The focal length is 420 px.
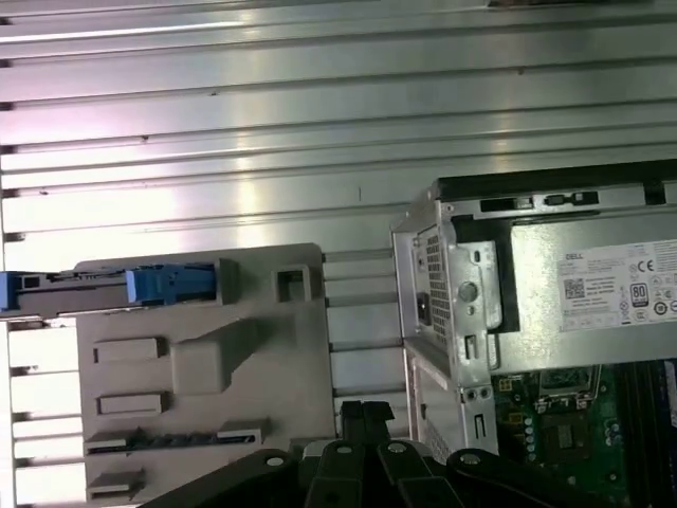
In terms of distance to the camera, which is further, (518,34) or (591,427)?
(518,34)

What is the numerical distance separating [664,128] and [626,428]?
10.73 inches

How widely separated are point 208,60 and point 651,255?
1.231ft

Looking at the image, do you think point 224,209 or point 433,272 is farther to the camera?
point 224,209

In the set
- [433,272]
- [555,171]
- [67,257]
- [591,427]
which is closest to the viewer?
[555,171]

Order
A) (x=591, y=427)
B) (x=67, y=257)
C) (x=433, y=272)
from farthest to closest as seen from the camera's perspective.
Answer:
(x=67, y=257), (x=591, y=427), (x=433, y=272)

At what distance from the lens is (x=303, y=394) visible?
14.37 inches

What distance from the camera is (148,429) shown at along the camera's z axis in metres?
0.360

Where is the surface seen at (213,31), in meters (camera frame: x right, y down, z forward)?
(-0.114, -0.211, 0.386)

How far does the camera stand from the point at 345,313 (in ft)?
1.225

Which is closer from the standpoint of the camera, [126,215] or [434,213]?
[434,213]

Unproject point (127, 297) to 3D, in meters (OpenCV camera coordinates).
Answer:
(-0.109, 0.020, 0.218)

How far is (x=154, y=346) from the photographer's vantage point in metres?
0.353

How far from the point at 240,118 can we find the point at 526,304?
29.2 cm

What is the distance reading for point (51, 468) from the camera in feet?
1.202

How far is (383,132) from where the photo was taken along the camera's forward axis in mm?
383

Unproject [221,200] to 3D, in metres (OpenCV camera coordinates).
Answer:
(-0.103, -0.053, 0.379)

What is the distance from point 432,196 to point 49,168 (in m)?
0.355

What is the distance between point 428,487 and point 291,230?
30.2cm

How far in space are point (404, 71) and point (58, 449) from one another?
1.511 feet

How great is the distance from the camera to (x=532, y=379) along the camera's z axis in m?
0.355

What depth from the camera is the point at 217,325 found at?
365mm

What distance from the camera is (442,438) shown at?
0.248m
